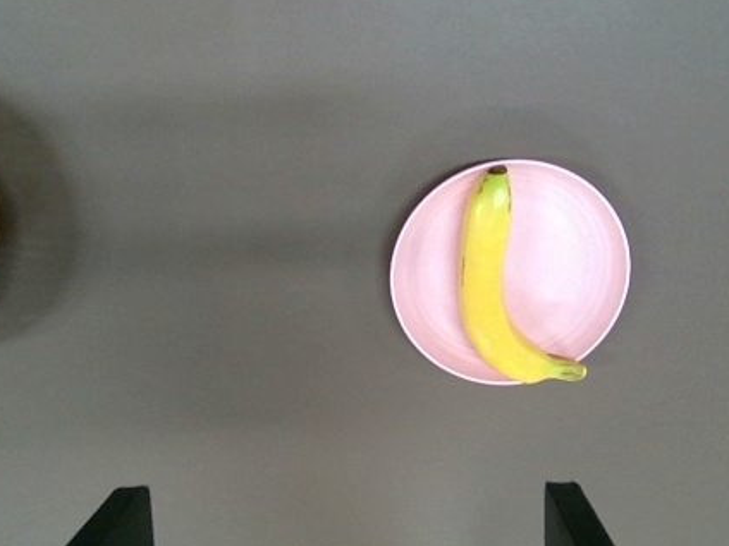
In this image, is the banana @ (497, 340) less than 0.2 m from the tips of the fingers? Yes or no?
no
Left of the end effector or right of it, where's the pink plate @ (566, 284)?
right
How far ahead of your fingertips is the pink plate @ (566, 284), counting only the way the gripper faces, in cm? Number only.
40.7
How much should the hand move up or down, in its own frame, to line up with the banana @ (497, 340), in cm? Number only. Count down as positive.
5.8
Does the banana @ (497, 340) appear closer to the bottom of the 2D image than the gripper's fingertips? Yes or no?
no
